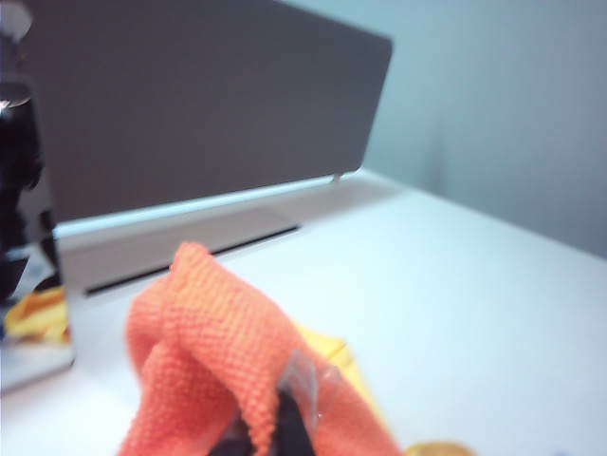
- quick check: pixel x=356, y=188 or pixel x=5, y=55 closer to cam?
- Pixel x=5, y=55 is nearer the lens.
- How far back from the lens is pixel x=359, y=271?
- About 0.629 metres from the camera.
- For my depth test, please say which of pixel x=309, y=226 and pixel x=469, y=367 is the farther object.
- The more distant is pixel x=309, y=226.
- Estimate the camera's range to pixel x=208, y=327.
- Its depth is about 0.121 metres.
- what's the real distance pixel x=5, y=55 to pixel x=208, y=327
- roughly 0.438 metres
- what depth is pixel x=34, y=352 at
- Around 0.333 metres.
